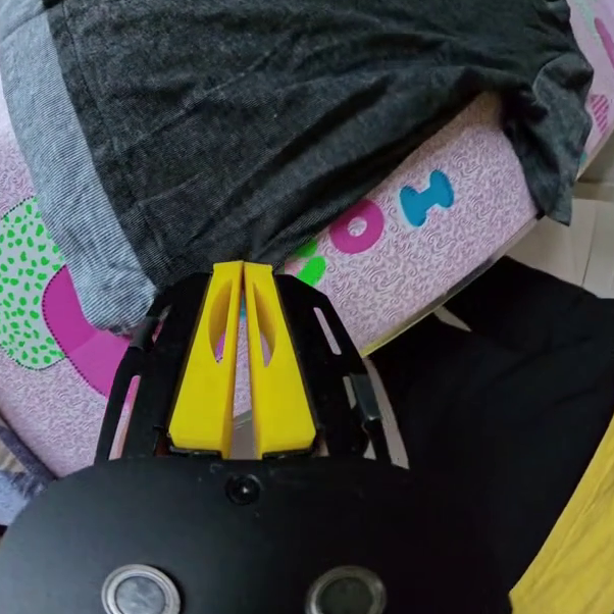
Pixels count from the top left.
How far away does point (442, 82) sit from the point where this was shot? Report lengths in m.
0.153 metres.
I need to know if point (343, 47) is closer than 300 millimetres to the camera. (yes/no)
Yes.
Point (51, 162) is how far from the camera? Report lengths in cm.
11.5 centimetres.
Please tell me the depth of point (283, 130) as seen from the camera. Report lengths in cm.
14.6 centimetres.
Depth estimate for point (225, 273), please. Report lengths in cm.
11.2 centimetres.
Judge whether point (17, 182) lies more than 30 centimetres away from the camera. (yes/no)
No.
